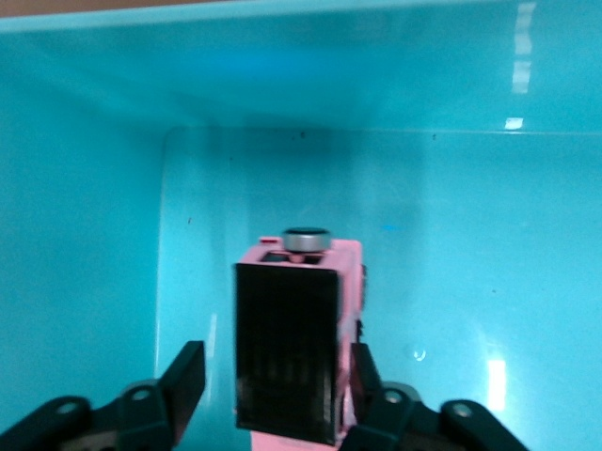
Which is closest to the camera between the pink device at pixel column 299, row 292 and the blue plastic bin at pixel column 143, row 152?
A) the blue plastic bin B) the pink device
B
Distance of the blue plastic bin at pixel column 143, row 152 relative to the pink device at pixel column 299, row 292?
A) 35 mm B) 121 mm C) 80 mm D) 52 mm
B
